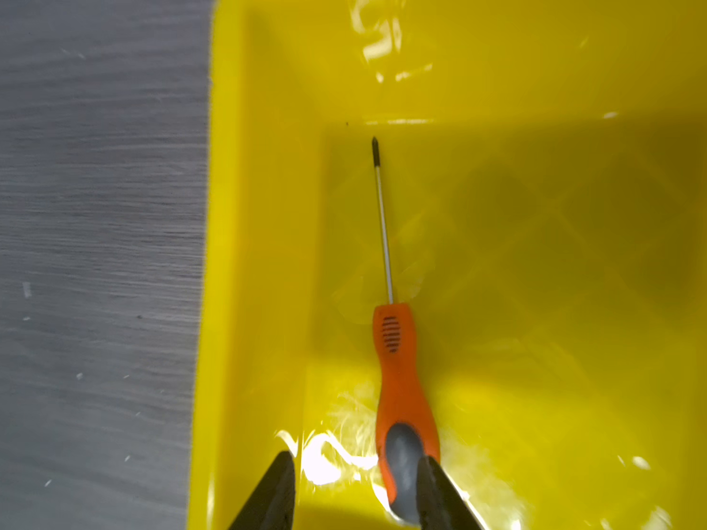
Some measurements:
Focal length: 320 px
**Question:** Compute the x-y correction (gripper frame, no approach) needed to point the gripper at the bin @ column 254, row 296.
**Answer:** To center the bin @ column 254, row 296 on the tool axis, the gripper moves 0.033 meters left and 0.039 meters up.

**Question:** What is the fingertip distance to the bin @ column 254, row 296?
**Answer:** The fingertips are 0.058 meters from the bin @ column 254, row 296.

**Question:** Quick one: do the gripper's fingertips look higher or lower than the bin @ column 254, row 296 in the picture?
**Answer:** The gripper's fingertips are lower in the picture.

